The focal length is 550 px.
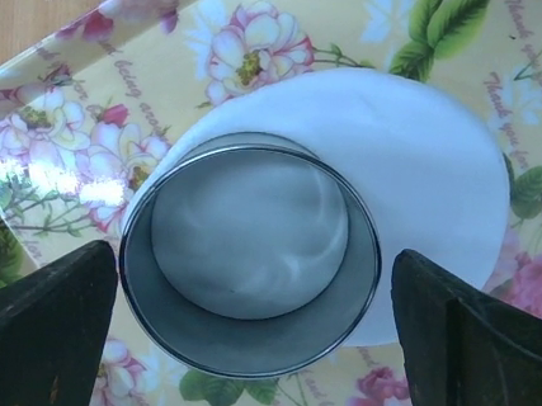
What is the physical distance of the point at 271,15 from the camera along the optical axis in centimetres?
16.8

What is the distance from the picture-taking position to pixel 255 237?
0.180 meters

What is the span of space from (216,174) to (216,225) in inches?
0.67

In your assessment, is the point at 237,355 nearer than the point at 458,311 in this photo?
No

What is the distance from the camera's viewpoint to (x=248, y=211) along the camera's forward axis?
0.582 feet

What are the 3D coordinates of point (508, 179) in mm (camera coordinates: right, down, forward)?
(77, -8, 175)

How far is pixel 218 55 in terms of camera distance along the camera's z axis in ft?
0.557

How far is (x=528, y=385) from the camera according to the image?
0.226 feet

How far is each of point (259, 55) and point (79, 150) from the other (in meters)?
0.065

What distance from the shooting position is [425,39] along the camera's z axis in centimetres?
17.3

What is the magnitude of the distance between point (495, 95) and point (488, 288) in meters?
0.068

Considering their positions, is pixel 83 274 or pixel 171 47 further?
pixel 171 47

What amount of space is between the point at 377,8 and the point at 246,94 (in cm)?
4.9

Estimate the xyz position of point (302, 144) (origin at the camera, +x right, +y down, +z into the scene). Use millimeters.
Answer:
(10, -19, 171)

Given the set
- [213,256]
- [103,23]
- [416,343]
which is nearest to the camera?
[416,343]

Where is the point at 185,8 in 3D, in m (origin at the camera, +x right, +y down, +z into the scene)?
(-0.026, -0.060, 0.166)

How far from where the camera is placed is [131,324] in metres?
0.191

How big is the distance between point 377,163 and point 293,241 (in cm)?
3.7

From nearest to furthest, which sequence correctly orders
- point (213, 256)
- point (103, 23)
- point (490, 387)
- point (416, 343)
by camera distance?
point (490, 387), point (416, 343), point (103, 23), point (213, 256)

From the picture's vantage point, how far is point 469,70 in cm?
17.6

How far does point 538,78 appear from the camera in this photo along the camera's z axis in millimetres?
179

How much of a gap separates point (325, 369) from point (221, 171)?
0.273 ft

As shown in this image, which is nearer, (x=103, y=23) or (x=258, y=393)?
(x=103, y=23)
